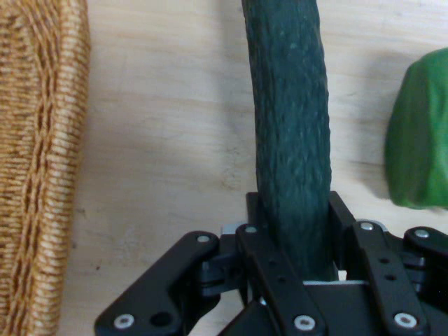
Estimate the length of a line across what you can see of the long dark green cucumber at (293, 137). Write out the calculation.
Physical size ≈ 3.0 cm
Opposite edges: (256, 141), (330, 135)
Apparent size = √((330 − 256)² + (141 − 135)²) = 74 px
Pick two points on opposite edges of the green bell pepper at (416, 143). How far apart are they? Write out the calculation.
Physical size ≈ 7.2 cm
Opposite edges: (416, 61), (416, 208)
Apparent size = 208 − 61 = 147 px
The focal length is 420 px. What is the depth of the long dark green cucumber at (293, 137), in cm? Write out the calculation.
Distance from the camera = focal length × physical size ÷ apparent size = 420 × 3.0 ÷ 74 = 17.0 cm
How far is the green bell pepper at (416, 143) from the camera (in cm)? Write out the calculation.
Distance from the camera = focal length × physical size ÷ apparent size = 420 × 7.2 ÷ 147 = 20.6 cm
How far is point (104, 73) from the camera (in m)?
0.243
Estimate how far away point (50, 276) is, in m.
0.161
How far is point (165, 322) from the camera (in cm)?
10.5
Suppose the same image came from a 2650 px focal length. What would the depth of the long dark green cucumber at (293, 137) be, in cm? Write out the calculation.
Distance from the camera = focal length × physical size ÷ apparent size = 2650 × 3.0 ÷ 74 = 107.4 cm
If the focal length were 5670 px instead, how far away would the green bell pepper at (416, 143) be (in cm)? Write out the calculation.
Distance from the camera = focal length × physical size ÷ apparent size = 5670 × 7.2 ÷ 147 = 277.7 cm
